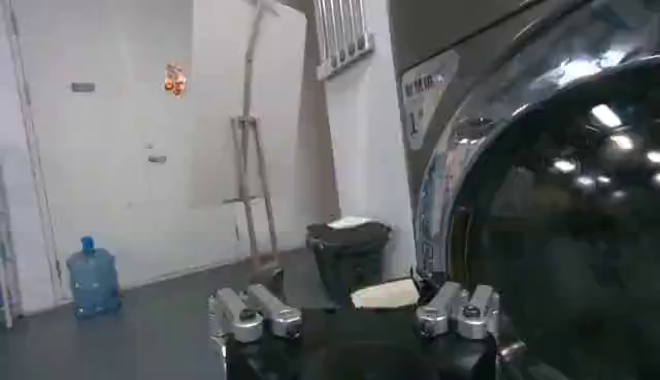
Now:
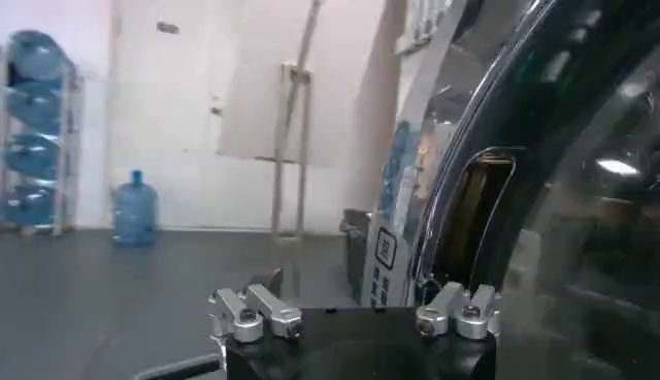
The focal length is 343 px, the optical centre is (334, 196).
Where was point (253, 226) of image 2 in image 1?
[219, 260]
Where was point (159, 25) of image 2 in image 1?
[72, 86]
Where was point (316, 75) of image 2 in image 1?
[259, 119]
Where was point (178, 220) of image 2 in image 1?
[138, 275]
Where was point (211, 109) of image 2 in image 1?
[148, 159]
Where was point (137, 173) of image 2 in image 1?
[88, 240]
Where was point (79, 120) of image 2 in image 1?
[5, 201]
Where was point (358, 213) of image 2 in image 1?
[321, 226]
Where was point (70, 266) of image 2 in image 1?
[47, 352]
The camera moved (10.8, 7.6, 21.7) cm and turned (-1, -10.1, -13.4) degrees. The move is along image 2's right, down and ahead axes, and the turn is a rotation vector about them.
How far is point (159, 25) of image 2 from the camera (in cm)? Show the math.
Same point in image 1: (72, 86)
Lens distortion: small
With the camera's turn undone = (72, 86) rotated by (1, 10.1, 13.4) degrees = (184, 45)
Parallax in x = 184 − 159 = 25 px
Pixels from centre = 184 − 334 = -150 px
Depth = (focal length × move right − pixels from centre × move ahead) ÷ parallax = (343 × 10.8 − (-150) × 21.7) ÷ 25 = (3704.4 − (-3255)) ÷ 25 = 6959.4 ÷ 25 = 278.4 cm
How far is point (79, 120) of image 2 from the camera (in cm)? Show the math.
Same point in image 1: (5, 201)
Lens distortion: small
With the camera's turn undone = (5, 201) rotated by (1, 10.1, 13.4) degrees = (111, 135)
Parallax in x = 111 − 79 = 32 px
Pixels from centre = 111 − 334 = -223 px
Depth = (focal length × move right − pixels from centre × move ahead) ÷ parallax = (343 × 10.8 − (-223) × 21.7) ÷ 32 = (3704.4 − (-4839.1)) ÷ 32 = 8543.5 ÷ 32 = 267.0 cm
